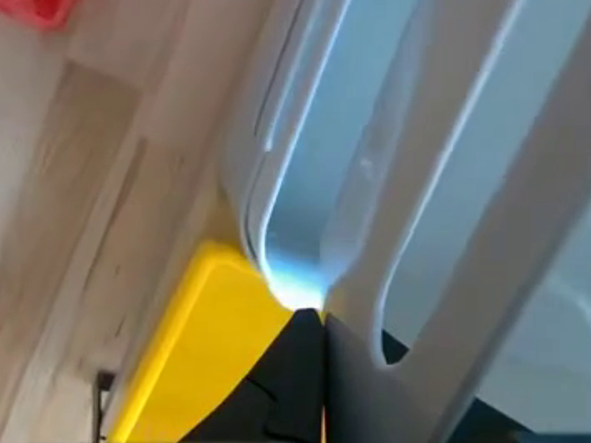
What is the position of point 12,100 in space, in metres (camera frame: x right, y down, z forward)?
(-0.135, -0.057, 0.253)

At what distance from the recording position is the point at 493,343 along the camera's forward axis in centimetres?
6.4

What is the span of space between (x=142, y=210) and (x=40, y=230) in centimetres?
5.1

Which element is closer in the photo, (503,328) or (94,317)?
(503,328)

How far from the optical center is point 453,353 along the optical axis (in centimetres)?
6.8

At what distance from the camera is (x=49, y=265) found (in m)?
0.27

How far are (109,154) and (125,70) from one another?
0.04 meters

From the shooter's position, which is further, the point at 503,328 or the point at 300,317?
the point at 300,317

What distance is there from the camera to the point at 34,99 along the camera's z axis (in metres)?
0.26

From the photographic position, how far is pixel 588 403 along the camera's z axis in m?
0.26

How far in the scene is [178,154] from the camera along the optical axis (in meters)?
0.29

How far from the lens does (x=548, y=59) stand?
0.18m

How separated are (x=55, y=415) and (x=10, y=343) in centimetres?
5.0

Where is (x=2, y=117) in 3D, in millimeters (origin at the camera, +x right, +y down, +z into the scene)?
(-140, -49, 253)

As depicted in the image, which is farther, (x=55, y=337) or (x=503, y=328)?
(x=55, y=337)

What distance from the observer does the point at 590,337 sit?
24.8 cm

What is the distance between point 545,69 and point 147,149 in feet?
0.61

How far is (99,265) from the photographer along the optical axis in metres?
0.28

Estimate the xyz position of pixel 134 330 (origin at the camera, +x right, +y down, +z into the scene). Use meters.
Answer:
(-0.091, 0.061, 0.300)

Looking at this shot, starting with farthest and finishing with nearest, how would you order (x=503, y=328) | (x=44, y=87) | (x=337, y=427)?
1. (x=44, y=87)
2. (x=337, y=427)
3. (x=503, y=328)

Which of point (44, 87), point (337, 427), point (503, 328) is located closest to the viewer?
point (503, 328)
